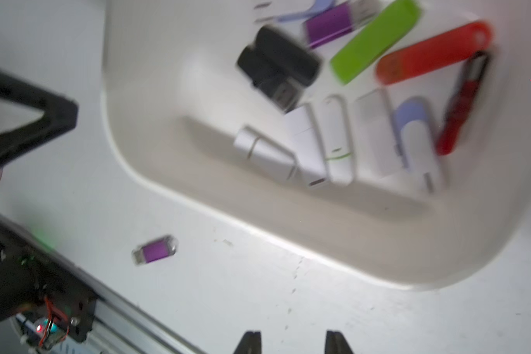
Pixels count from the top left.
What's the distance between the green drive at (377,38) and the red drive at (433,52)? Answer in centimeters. 3.5
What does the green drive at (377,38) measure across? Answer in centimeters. 2.0
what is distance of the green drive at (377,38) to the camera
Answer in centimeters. 16.7
